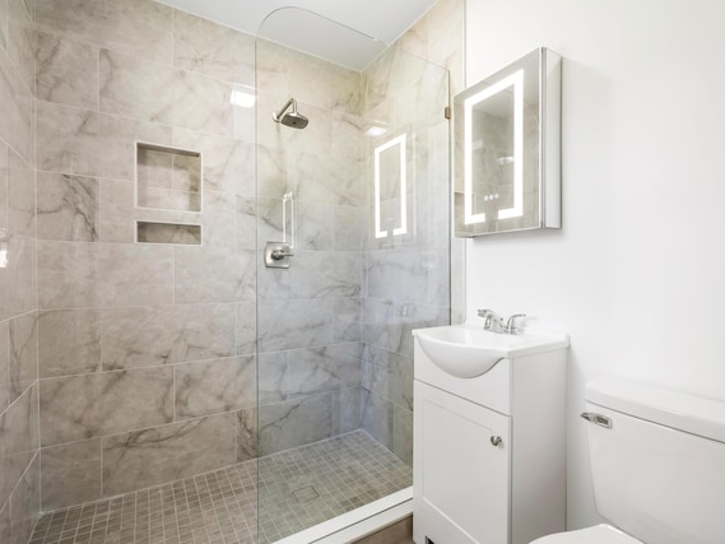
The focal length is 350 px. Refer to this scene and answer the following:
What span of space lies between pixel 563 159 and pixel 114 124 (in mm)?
2194

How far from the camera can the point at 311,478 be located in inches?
64.8

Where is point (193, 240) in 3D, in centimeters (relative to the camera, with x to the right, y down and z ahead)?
(-101, -19, 210)

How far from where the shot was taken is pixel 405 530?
1556 mm

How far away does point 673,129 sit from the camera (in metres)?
1.07

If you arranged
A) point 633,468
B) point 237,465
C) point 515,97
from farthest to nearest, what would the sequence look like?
point 237,465 → point 515,97 → point 633,468

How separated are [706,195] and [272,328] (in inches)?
63.3

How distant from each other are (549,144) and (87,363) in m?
2.40

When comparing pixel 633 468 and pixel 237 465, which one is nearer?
pixel 633 468

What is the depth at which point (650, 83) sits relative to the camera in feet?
3.69

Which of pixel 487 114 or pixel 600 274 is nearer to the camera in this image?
pixel 600 274

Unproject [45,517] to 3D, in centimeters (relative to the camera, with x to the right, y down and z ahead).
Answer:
(-155, 120, 173)

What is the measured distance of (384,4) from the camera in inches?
76.3

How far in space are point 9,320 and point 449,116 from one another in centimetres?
214

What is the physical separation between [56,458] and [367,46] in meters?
2.61

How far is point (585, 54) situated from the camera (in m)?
1.30

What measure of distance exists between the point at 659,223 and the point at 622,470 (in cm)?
74

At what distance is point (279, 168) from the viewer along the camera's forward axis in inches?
63.2

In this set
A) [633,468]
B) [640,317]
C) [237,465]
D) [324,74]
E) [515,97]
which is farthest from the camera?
[237,465]

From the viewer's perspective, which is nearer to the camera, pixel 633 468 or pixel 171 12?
pixel 633 468

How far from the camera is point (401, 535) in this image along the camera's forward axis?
60.8 inches

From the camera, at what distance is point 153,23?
1.98 m

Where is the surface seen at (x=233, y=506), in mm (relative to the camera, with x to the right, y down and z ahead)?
(-662, 1205, 1820)
